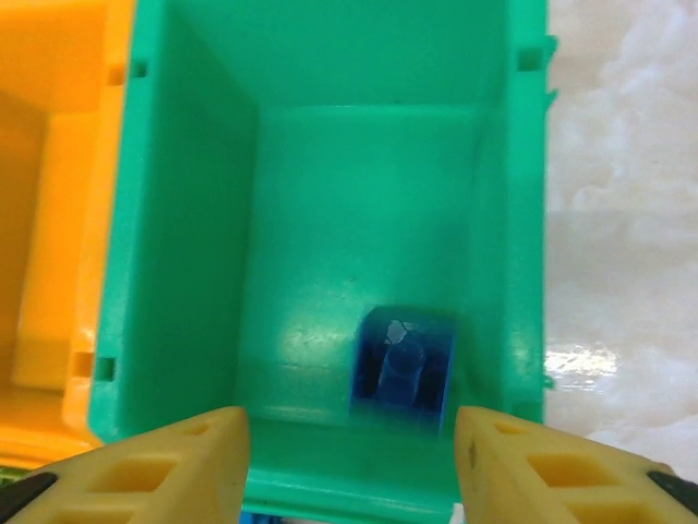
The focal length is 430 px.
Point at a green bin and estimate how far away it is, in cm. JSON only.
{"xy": [333, 158], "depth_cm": 19.6}
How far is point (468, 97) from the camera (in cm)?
17.6
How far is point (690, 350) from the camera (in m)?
0.17
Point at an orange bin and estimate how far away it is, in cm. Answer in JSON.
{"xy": [63, 48], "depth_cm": 16.1}
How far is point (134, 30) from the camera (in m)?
0.13
